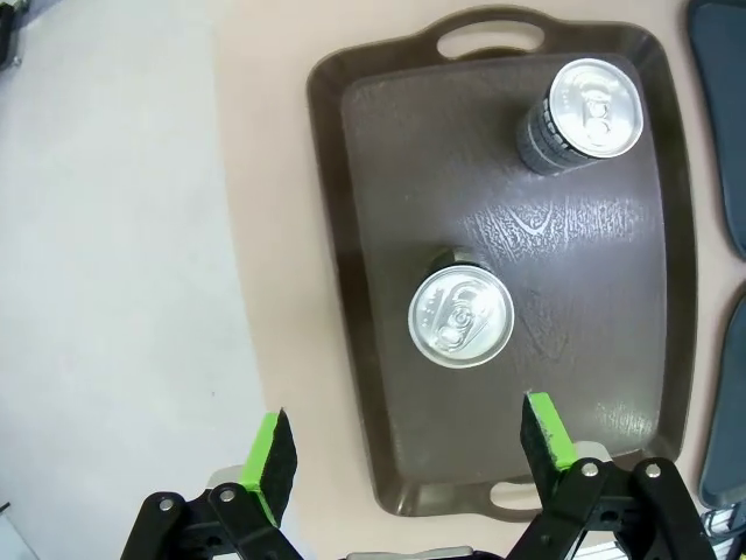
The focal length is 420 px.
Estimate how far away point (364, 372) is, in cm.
32.9
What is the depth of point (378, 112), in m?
0.303
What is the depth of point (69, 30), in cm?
33.4
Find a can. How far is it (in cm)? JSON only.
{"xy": [462, 314], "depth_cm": 20.5}
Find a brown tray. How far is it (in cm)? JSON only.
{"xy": [589, 245], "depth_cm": 29.6}
